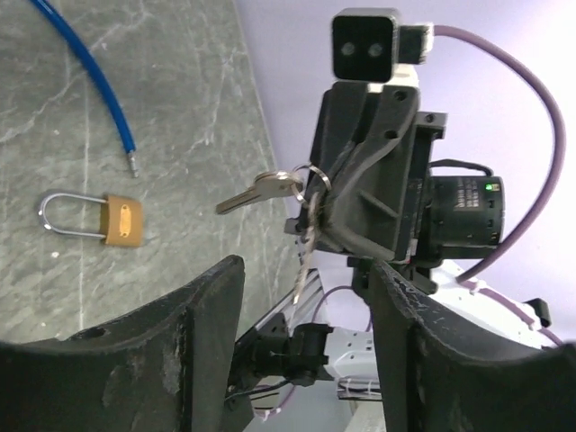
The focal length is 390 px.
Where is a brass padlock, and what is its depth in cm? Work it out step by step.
Location: (120, 233)
Endpoints: (38, 213), (143, 223)
Size in the image = sqrt((143 - 38)^2 + (223 - 213)^2) = 105 px
Real size ≈ 10.9 cm
Distance = focal length * real size / size in the image = 390 * 10.9 / 105 = 40.5 cm
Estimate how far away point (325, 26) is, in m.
0.767
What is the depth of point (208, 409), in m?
0.101
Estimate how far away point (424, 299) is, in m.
0.102
